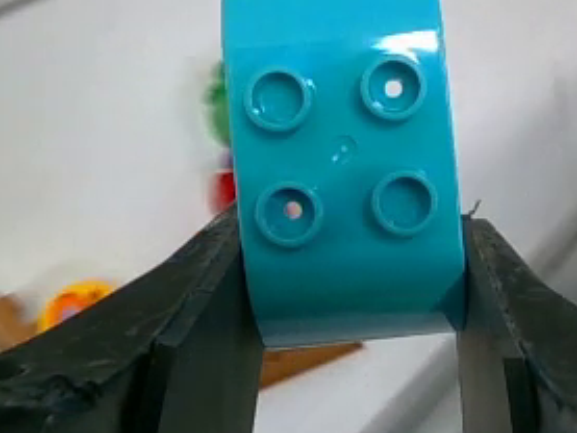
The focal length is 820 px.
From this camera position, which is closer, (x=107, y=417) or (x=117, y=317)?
(x=107, y=417)

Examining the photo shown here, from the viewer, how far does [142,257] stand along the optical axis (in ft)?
1.351

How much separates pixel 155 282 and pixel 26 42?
13.45 inches

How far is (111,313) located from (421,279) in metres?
0.044

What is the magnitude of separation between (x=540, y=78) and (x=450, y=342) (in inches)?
8.20

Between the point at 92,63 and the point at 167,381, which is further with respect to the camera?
the point at 92,63

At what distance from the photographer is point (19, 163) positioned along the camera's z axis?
15.78 inches

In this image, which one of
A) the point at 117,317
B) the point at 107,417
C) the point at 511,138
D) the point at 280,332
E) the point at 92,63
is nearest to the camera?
the point at 107,417

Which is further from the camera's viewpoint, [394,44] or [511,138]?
[511,138]

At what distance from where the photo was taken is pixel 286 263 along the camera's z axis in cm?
11.9

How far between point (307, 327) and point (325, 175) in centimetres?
2.4

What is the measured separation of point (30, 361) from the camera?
8.3 centimetres

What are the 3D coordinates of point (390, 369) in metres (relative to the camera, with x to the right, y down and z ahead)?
(0.056, 0.082, 0.447)

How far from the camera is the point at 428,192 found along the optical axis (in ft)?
0.375

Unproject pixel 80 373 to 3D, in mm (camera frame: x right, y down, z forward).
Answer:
(-18, 14, 78)

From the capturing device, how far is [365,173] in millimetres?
115

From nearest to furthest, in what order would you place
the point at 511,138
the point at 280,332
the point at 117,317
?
the point at 117,317
the point at 280,332
the point at 511,138

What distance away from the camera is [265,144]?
0.116 m

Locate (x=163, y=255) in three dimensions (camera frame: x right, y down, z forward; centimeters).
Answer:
(-6.0, 1.8, 41.6)

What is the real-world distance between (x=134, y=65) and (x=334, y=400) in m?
0.203

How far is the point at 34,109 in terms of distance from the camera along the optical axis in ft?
1.346

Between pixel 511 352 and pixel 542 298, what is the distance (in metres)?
0.019

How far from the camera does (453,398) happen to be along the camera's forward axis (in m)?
0.466
